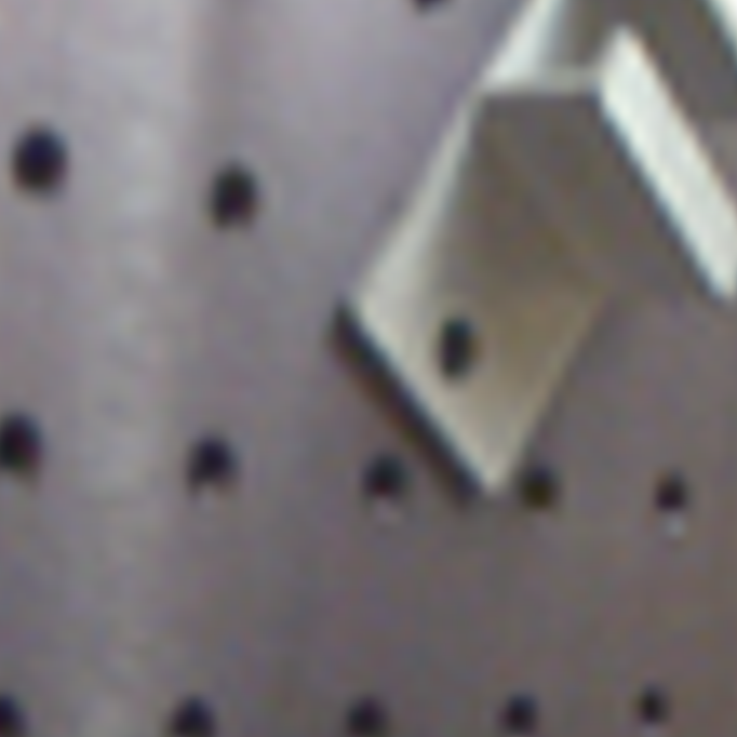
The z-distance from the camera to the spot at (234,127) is 16.9cm.
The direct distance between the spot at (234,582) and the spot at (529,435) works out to 4.5cm.
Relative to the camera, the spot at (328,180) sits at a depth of 17.6cm.
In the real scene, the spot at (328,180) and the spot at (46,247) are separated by 3.7cm, point to point.
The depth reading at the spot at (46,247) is 15.9cm.
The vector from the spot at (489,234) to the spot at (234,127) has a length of 3.6cm.
